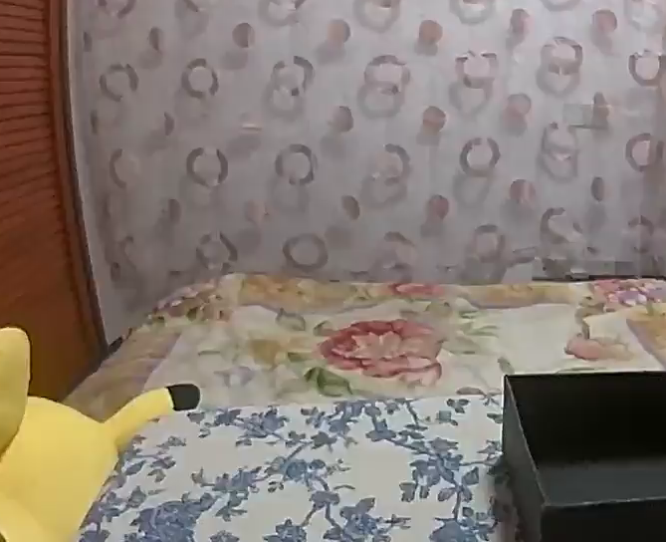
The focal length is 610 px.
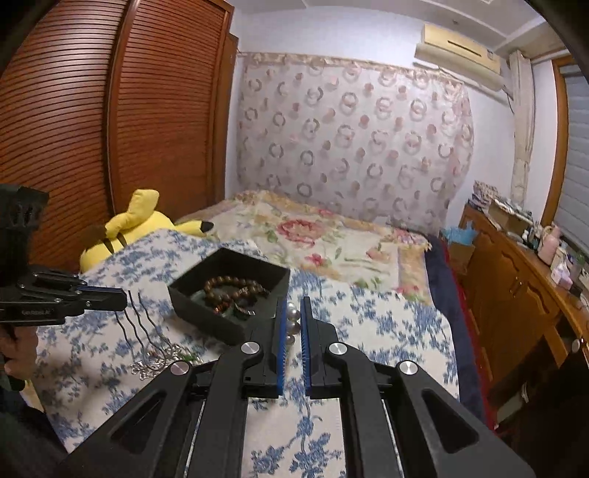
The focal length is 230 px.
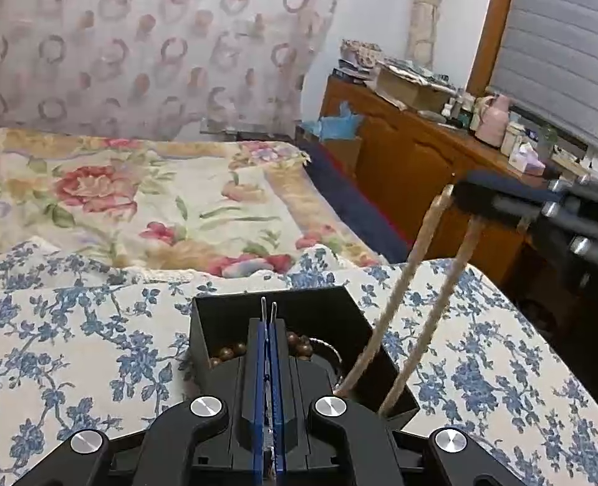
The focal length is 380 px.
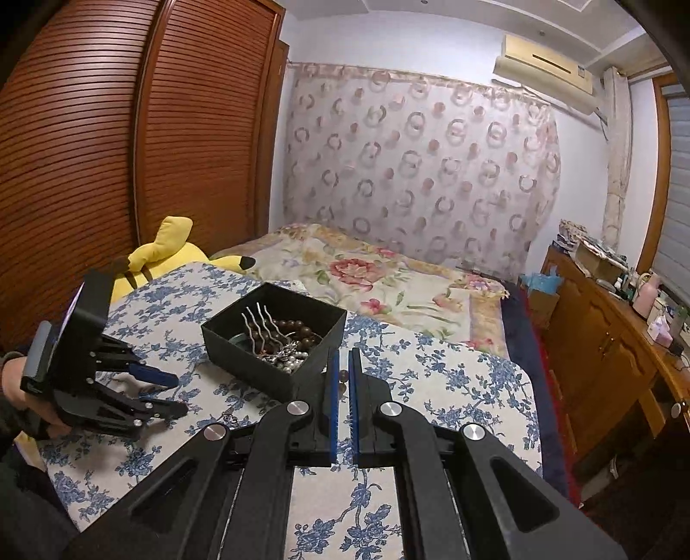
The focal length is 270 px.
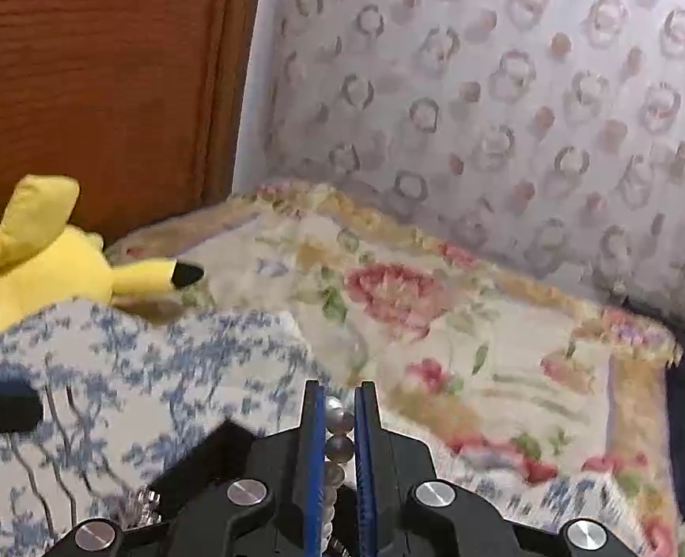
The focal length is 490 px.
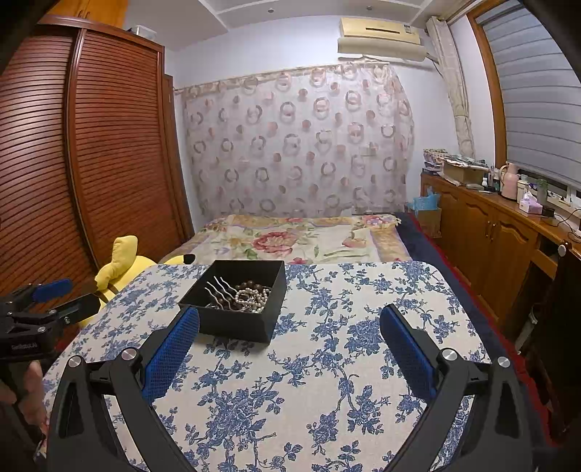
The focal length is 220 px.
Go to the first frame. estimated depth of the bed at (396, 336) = 1.30 m
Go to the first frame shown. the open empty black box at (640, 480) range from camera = 0.32 m
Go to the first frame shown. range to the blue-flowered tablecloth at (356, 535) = 0.31 m
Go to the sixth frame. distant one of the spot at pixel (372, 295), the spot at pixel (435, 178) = The spot at pixel (435, 178)
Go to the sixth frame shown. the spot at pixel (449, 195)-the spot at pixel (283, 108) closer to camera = The spot at pixel (449, 195)
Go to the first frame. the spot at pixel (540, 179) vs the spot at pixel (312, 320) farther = The spot at pixel (540, 179)
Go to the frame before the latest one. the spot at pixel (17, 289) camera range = 0.59 m
